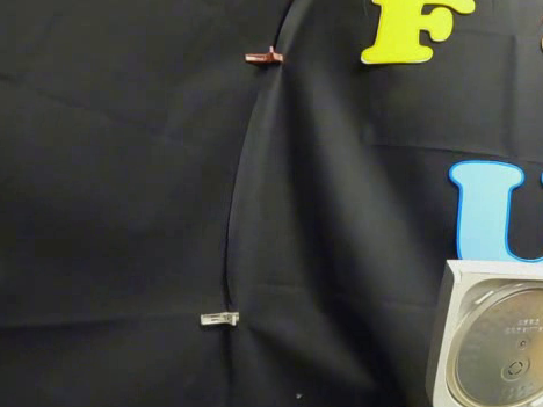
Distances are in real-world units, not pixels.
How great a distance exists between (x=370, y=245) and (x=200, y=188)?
406mm

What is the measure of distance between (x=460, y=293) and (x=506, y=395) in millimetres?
202

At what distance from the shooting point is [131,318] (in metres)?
0.662

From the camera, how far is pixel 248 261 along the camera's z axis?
87.9 centimetres

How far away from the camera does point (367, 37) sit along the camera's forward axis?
2.972 feet

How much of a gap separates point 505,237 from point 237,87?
75.6 cm

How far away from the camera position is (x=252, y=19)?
0.945m

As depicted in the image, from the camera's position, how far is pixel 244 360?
0.834 meters

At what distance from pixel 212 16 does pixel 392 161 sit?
2.053 ft

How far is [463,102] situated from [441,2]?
396mm

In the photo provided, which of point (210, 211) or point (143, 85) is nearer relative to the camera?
point (143, 85)

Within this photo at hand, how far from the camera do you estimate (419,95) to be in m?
0.799

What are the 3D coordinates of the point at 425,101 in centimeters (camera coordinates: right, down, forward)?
(33.4, -28.4, 78.9)

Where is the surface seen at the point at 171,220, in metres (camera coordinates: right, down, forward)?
(-0.213, 0.032, 0.764)

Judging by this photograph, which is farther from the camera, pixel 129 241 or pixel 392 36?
pixel 392 36

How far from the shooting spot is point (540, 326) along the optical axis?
33.7 centimetres

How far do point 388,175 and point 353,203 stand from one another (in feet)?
0.345

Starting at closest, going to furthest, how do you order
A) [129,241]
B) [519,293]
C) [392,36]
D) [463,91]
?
[519,293] → [129,241] → [463,91] → [392,36]

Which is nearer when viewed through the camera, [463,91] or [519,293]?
[519,293]

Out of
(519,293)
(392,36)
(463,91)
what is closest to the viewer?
(519,293)

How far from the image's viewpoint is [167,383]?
26.98 inches

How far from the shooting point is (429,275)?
0.704 metres

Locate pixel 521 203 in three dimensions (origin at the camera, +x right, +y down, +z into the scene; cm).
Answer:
(50.3, -1.8, 63.6)
